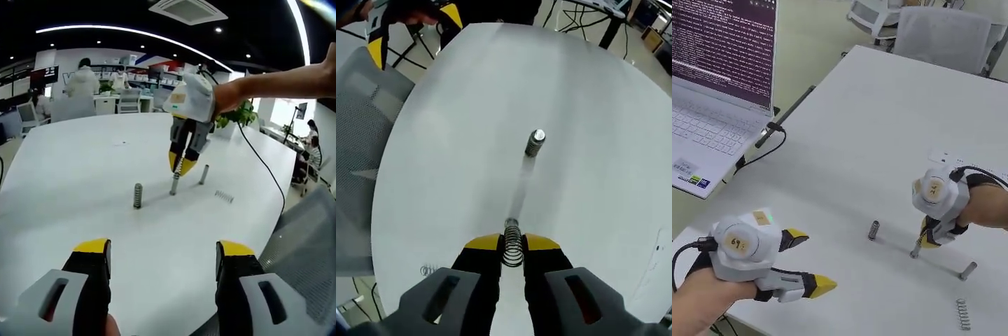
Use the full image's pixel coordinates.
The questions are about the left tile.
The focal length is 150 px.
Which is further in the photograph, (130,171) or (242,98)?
(130,171)

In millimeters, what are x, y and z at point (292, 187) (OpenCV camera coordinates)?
(2491, 360, 2146)

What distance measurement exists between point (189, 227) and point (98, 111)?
3014mm

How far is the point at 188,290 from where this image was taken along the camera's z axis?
16.1cm

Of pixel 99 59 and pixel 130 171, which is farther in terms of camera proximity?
pixel 99 59

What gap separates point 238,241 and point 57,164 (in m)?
0.546

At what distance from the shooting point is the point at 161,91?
9.084 feet

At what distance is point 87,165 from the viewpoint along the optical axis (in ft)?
1.325

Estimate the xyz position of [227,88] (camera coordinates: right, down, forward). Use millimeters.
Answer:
(110, -149, 231)

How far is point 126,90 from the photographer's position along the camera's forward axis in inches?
107.36

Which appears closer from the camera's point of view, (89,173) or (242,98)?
(242,98)

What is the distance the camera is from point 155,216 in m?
0.287

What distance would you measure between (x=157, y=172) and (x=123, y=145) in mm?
218

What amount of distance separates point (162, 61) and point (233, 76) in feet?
9.999

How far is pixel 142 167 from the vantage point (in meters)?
0.441

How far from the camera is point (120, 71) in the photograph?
14.790 feet

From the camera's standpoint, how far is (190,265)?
20.1 cm

